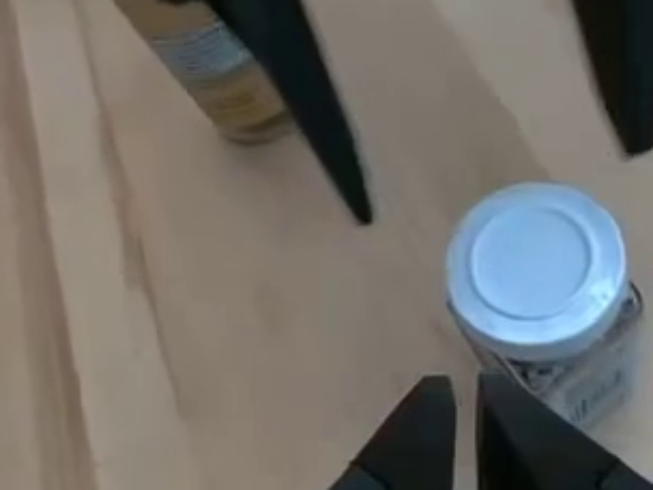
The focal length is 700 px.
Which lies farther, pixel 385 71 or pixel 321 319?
pixel 385 71

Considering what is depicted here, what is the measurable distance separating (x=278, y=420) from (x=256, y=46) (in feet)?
0.622

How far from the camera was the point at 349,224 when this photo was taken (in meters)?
0.319

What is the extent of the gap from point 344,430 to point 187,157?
0.174 m

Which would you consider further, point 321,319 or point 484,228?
point 321,319

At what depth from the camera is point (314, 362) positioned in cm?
29.4

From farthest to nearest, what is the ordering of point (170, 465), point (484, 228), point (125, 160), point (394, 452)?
1. point (125, 160)
2. point (170, 465)
3. point (484, 228)
4. point (394, 452)

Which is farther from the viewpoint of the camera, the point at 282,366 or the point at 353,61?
the point at 353,61

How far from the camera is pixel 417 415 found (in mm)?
85

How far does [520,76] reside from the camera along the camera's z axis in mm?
322

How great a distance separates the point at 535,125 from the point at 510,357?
16.7 centimetres

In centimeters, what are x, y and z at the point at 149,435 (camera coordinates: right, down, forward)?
(-7.7, 8.3, 30.6)

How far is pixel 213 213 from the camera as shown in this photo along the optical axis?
1.149 feet

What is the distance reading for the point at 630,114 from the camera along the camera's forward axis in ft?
0.443

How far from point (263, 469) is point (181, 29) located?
181 millimetres

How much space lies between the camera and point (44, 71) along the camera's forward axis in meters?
0.451

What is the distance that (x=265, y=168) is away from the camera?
1.155 feet

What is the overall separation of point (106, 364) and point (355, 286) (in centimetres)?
12.5

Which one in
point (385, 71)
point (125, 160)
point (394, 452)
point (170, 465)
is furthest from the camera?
point (125, 160)

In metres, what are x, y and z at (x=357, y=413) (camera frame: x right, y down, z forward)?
(0.013, 0.068, 0.276)

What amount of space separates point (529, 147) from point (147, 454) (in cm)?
21.4

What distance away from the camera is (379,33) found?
0.366 m

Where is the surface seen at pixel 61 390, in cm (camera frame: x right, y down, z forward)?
(-12.4, 6.9, 33.4)
